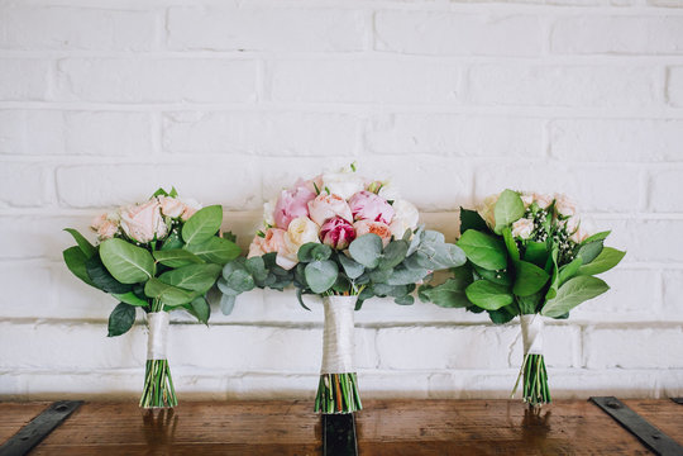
Ignoring perspective, which is bigger, the pink flower cluster at [330, 215] or the bridal bouquet at [339, 262]? Answer: The bridal bouquet.
Let me know whether the white ribbon wrap at [338, 335] exceeds 60 millimetres in width. Yes or no? Answer: no
How long is the brick at [156, 176] please? Roughly is fine. Answer: Looks like 316 millimetres.
wondering how long the white ribbon wrap at [338, 335] is
Roughly is fine. Answer: I'd say 107 millimetres.
